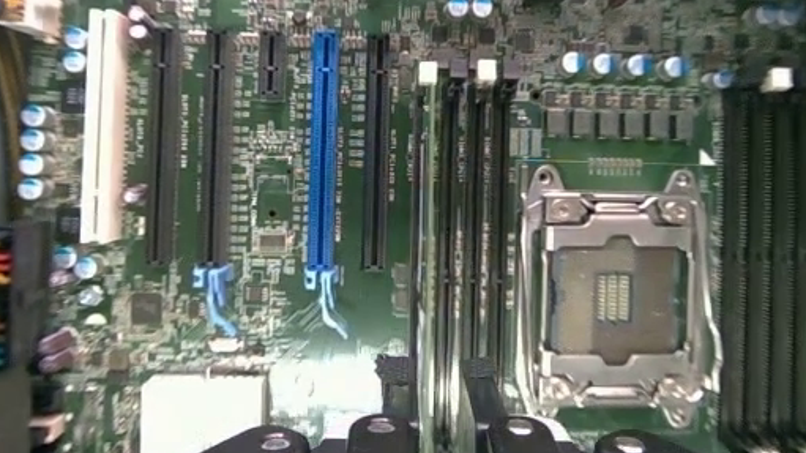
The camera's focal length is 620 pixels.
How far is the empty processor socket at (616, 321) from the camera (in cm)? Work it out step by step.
Real span ≈ 8.3 cm
Endpoints: (615, 406), (620, 193)
Apparent span = sqrt((620 - 615)^2 + (406 - 193)^2) = 213 px
Distance from the camera = focal length * real span / apparent span = 620 * 8.3 / 213 = 24.2 cm
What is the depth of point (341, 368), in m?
0.241
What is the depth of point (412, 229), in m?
0.243
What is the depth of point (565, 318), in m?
0.243
